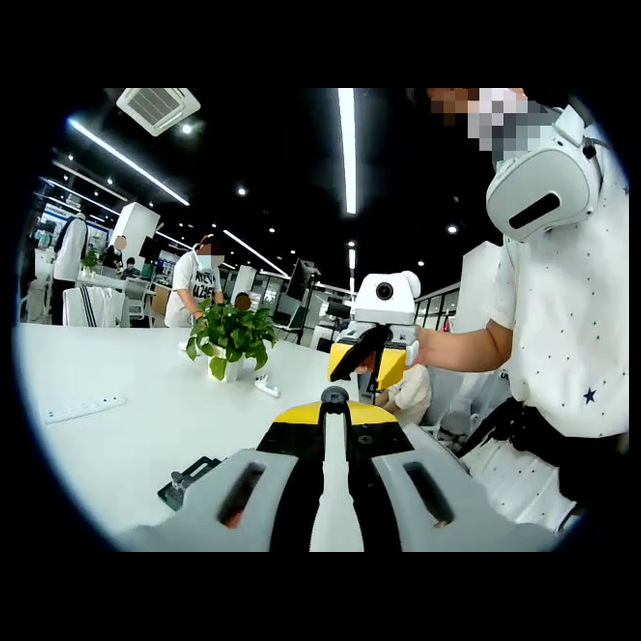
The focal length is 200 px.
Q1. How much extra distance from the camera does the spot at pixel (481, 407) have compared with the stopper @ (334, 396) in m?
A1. 1.24 m

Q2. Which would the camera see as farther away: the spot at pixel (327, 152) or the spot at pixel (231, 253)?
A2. The spot at pixel (231, 253)

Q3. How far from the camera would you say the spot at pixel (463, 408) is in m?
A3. 1.50 m

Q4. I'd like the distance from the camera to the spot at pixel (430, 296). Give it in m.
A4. 4.85 m

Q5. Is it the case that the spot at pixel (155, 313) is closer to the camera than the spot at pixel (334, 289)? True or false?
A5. True

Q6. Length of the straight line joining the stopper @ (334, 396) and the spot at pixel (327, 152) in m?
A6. 2.74 m

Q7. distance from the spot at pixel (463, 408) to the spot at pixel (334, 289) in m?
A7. 4.71 m

